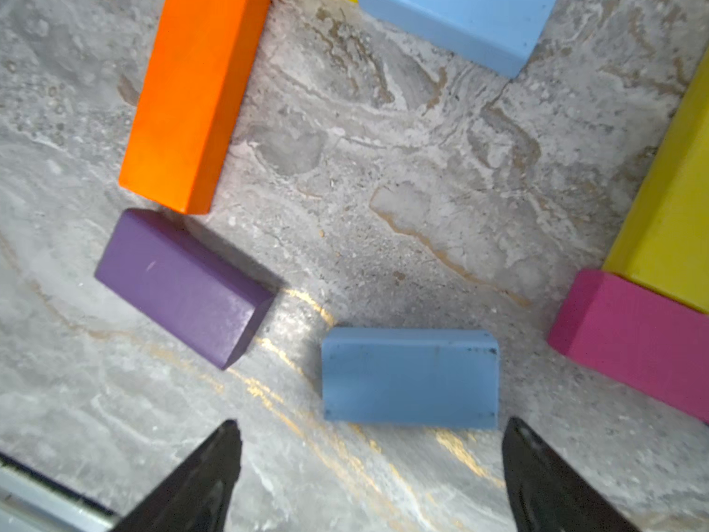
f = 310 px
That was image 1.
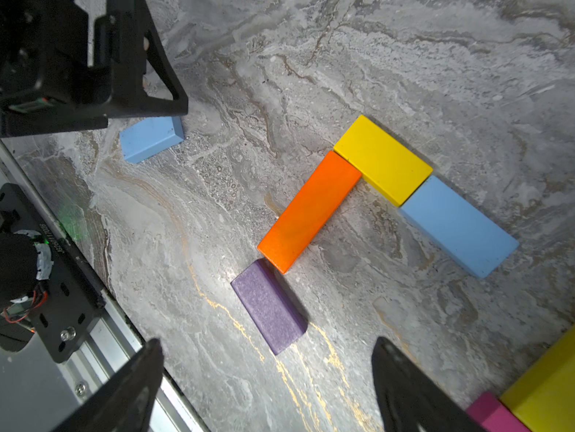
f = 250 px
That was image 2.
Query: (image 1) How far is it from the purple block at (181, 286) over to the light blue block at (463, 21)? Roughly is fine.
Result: Straight line: 126 millimeters.
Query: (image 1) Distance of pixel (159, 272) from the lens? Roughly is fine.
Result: Its depth is about 120 millimeters.
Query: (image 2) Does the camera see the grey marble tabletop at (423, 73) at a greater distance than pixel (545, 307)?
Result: yes
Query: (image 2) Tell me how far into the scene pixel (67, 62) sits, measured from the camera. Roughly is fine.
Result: I'd say 117 millimeters.
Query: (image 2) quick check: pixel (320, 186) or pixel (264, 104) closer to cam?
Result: Looks like pixel (320, 186).
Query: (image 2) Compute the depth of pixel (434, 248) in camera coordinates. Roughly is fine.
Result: I'd say 180 millimeters.
